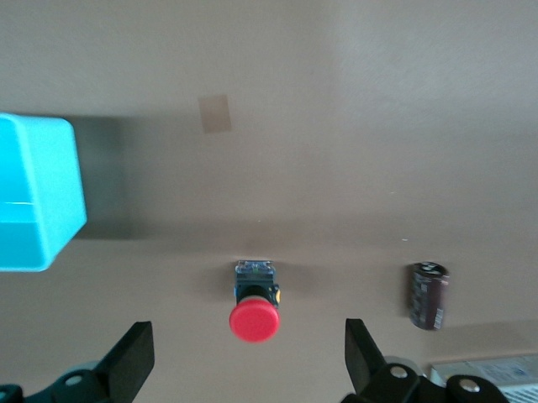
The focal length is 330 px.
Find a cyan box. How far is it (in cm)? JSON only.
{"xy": [42, 196], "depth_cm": 21.9}
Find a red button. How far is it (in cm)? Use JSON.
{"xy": [255, 319], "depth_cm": 24.8}
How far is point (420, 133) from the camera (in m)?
0.283
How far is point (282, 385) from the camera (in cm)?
36.4
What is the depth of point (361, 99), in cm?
27.2
